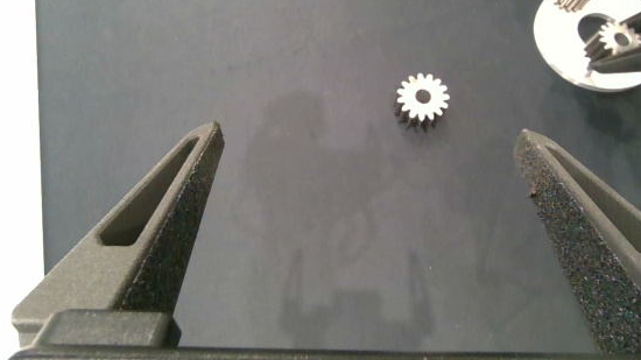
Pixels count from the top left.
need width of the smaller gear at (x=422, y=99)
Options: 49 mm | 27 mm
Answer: 49 mm
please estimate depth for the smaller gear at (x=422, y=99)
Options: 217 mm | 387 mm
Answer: 387 mm
